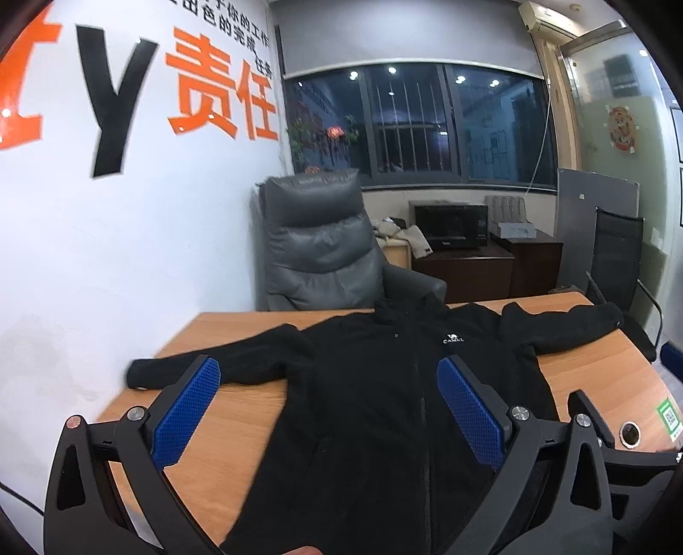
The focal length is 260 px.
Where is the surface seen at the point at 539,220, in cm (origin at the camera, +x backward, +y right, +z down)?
(-184.7, 192.9, -59.7)

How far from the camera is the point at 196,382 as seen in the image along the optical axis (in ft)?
0.297

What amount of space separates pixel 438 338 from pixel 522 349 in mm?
208

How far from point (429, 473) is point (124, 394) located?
2.221 feet

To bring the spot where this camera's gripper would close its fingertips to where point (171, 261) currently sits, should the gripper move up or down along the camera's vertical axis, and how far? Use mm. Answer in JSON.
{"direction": "up", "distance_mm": 108}

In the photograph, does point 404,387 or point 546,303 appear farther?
point 546,303

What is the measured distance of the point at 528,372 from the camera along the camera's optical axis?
398mm

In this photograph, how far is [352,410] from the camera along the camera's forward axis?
0.418 m

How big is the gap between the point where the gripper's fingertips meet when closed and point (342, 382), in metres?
0.386

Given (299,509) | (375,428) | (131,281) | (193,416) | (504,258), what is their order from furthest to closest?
(504,258)
(131,281)
(375,428)
(299,509)
(193,416)

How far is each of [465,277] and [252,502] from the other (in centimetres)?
162.4

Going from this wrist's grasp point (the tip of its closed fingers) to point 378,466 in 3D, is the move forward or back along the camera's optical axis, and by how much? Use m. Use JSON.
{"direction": "forward", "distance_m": 0.178}

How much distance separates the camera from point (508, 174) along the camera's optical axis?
6.119 feet

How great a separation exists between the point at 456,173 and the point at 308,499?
238.7cm

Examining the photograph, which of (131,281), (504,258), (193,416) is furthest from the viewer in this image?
(504,258)

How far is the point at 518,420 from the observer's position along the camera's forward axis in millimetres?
60

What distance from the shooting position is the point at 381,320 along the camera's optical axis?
2.209 feet

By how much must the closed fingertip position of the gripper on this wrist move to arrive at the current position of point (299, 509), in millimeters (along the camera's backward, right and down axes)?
(-124, -43, 262)

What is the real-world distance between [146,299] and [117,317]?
0.126 m

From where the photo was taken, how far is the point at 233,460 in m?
0.339

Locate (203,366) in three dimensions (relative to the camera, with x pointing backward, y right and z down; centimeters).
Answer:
(-10.0, -5.5, 3.5)

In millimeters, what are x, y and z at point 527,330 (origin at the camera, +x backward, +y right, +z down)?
(-521, 489, 112)

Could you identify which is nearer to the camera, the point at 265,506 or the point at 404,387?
the point at 265,506

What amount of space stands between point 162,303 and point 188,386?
755 mm

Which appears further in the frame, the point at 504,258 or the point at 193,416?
the point at 504,258

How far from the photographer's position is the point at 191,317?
807 millimetres

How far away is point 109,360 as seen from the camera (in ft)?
1.460
